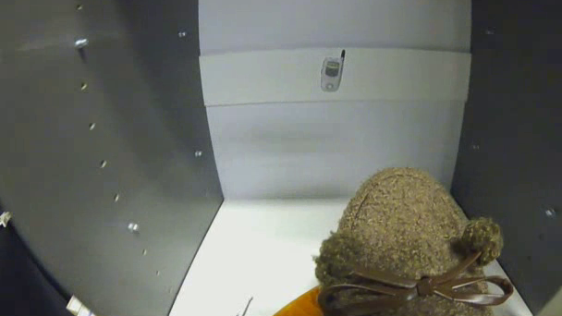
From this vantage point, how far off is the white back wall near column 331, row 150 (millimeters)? about 397 millimetres
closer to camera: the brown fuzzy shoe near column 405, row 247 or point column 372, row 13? the brown fuzzy shoe near column 405, row 247
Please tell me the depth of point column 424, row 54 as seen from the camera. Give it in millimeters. about 317 millimetres
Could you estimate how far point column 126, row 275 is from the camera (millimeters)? about 197 millimetres
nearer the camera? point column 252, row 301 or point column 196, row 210 point column 252, row 301
